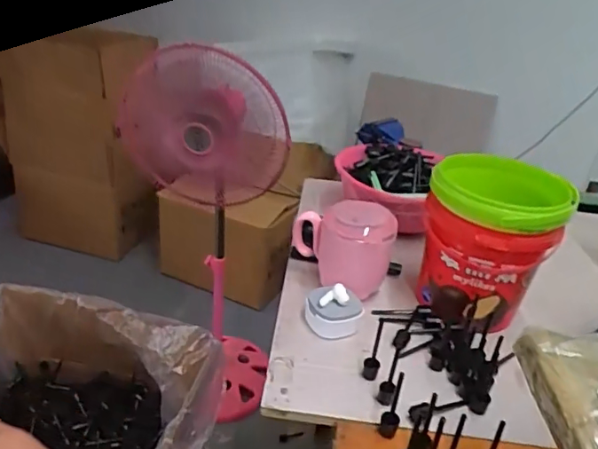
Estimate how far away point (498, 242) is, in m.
0.486
